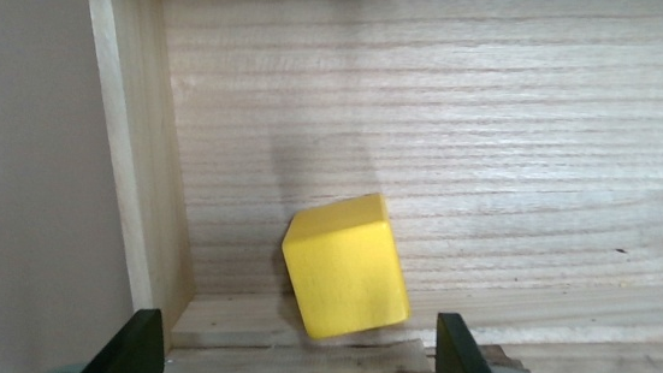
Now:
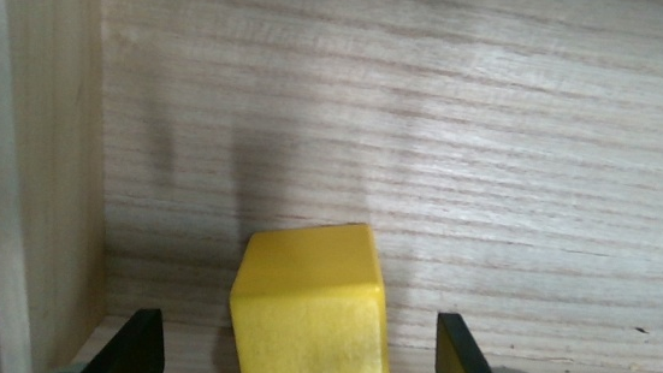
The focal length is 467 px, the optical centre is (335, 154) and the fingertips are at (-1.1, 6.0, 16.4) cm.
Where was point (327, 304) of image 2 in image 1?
[350, 241]
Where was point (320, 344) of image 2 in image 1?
[351, 273]
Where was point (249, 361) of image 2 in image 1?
[302, 292]
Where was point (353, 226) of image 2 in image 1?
[368, 196]
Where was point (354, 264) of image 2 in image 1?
[368, 214]
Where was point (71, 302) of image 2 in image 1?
[172, 277]
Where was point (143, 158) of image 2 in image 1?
[209, 168]
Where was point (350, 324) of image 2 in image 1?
[370, 255]
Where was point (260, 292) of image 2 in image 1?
[302, 236]
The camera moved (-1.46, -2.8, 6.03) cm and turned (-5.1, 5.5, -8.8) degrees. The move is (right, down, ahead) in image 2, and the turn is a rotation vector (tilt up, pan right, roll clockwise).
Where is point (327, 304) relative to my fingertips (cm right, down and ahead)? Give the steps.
In image 1: (350, 241)
Lens distortion: small
Without the rotation = (350, 241) rotated by (5.1, -5.5, 8.8) degrees = (295, 197)
Shift in y = 197 − 304 = -107 px
Pixels from centre = 197 − 154 = 43 px
Depth = (focal length × move down − pixels from centre × move ahead) ÷ shift = (467 × (-2.8) − 43 × 6.03) ÷ (-107) = (-1307.6 − 259.29) ÷ (-107) = -1566.89 ÷ (-107) = 14.6 cm
Right of the camera = (x − centre x) × depth ÷ focal length = (327 − 335) × 14.6 ÷ 467 = -0.3 cm
Down from the camera = (y − centre y) × depth ÷ focal length = (304 − 154) × 14.6 ÷ 467 = 4.7 cm
Offset = (right, down, depth) − fingertips = (-0.3, 4.7, 14.6) − (-1.1, 6.0, 16.4) = (0.8, -1.3, -1.8) cm
Between the fingers? maybe
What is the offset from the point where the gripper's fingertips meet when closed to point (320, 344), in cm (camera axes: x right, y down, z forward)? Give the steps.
In image 1: (351, 273)
Lens distortion: small
Without the rotation = (351, 273) rotated by (5.1, -5.5, 8.8) degrees = (291, 228)
Shift in y = 228 − 344 = -116 px
Pixels from centre = 228 − 154 = 74 px
Depth = (focal length × move down − pixels from centre × move ahead) ÷ shift = (467 × (-2.8) − 74 × 6.03) ÷ (-116) = (-1307.6 − 446.22) ÷ (-116) = -1753.82 ÷ (-116) = 15.1 cm
Right of the camera = (x − centre x) × depth ÷ focal length = (320 − 335) × 15.1 ÷ 467 = -0.5 cm
Down from the camera = (y − centre y) × depth ÷ focal length = (344 − 154) × 15.1 ÷ 467 = 6.1 cm
Offset = (right, down, depth) − fingertips = (-0.5, 6.1, 15.1) − (-1.1, 6.0, 16.4) = (0.6, 0.1, -1.3) cm
Between the fingers? yes
